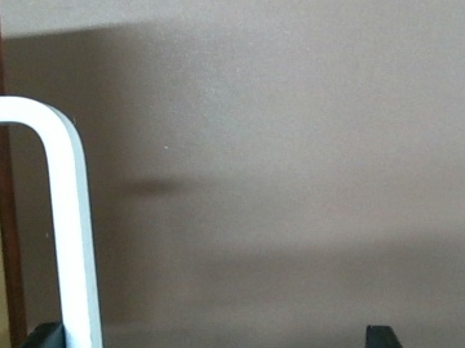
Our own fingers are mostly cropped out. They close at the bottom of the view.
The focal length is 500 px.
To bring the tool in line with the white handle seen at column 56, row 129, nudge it left.
